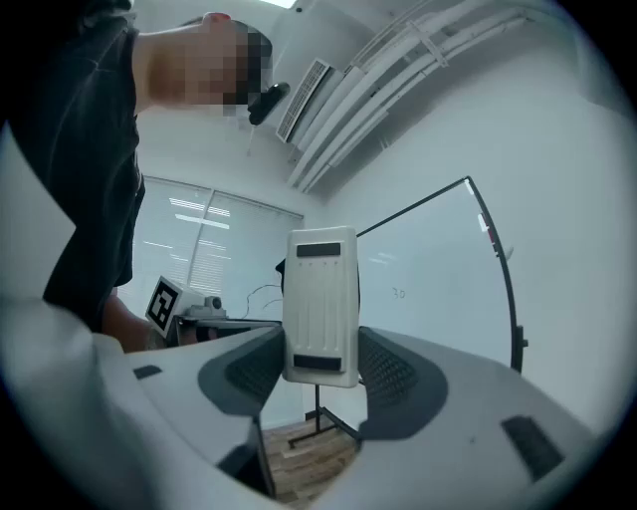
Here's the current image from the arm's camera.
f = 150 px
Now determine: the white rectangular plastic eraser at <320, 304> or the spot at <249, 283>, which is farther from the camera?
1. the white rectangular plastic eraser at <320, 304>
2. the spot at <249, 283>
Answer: 2
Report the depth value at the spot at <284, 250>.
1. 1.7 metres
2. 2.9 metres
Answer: 1
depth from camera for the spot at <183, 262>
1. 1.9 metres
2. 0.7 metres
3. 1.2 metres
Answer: 3
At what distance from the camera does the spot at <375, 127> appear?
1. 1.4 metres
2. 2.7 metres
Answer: 1
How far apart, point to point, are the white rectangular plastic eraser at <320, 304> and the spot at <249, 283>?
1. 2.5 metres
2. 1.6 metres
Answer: 2
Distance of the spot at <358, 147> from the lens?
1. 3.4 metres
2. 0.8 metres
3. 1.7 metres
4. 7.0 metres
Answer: 3
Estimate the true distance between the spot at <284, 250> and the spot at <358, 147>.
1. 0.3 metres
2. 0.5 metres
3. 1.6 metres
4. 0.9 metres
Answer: 3
